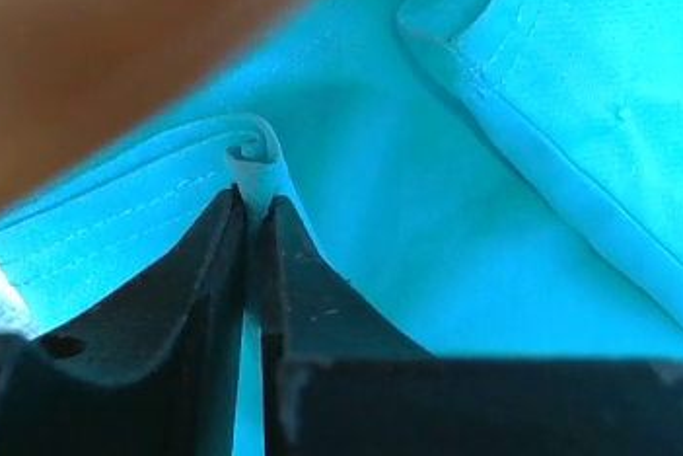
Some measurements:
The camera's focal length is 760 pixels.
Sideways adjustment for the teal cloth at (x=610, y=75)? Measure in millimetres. Right 89 millimetres.
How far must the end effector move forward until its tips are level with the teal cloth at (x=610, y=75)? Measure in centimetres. 5.3 centimetres.
